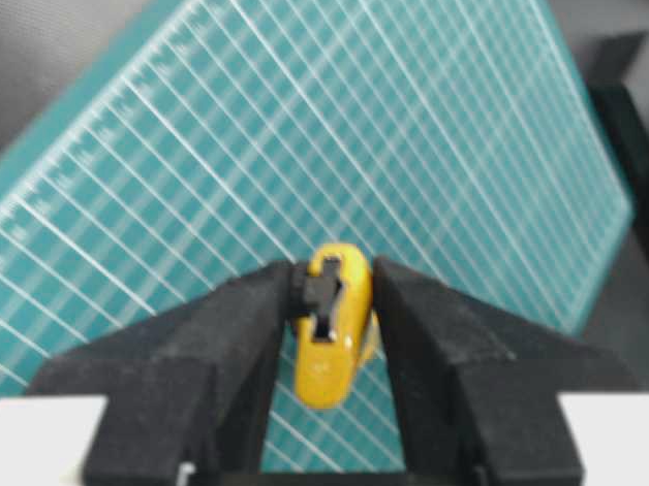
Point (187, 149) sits 8.2 inches from the camera.
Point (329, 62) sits 9.3 inches from the camera.
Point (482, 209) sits 11.9 inches from the camera.
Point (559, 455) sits 3.1 inches from the camera.
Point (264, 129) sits 8.8 inches from the camera.
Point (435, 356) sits 4.0 inches from the camera.
